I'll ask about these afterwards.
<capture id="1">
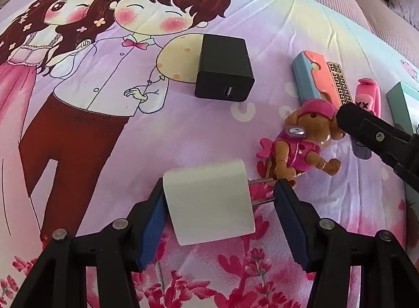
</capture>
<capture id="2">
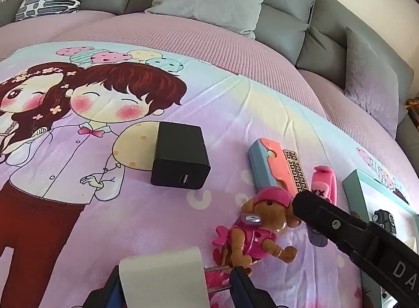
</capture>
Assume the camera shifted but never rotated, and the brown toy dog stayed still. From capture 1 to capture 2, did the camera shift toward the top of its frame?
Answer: yes
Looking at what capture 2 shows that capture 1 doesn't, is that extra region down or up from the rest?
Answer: up
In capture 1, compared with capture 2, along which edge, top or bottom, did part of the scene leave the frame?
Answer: top
